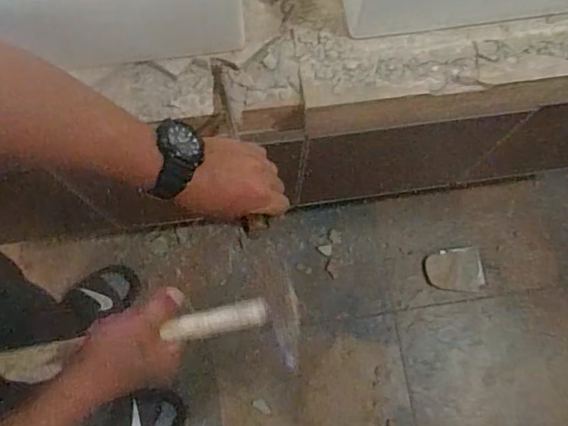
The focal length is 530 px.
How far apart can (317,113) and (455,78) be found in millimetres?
170

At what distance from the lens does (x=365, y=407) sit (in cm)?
125.2

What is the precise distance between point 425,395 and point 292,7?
98.1cm

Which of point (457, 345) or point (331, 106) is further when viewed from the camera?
point (457, 345)

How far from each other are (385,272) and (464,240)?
0.227m

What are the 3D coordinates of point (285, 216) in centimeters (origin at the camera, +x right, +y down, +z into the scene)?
(0.3, 1.0, 136.3)

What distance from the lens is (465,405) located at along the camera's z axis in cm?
124.5

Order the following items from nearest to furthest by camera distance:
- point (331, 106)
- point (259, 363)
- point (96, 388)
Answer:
point (96, 388)
point (331, 106)
point (259, 363)

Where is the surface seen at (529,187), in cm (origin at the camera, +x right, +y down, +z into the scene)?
(65.7, -6.9, 140.9)

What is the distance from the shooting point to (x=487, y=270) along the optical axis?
133.9cm

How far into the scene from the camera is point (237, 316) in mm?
485

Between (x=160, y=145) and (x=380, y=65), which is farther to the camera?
(x=380, y=65)

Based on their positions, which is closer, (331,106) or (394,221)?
(331,106)

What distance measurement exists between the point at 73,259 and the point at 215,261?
0.359m

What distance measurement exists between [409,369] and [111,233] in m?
0.817

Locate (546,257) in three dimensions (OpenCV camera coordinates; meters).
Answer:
(0.693, 0.117, 1.390)

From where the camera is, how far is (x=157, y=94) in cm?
62.7

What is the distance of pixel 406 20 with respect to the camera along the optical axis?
0.640 meters

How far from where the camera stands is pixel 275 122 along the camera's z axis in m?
0.656

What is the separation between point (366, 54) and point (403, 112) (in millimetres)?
94

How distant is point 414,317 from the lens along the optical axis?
1318 millimetres

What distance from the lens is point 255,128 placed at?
2.194ft

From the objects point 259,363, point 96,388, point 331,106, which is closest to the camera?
point 96,388
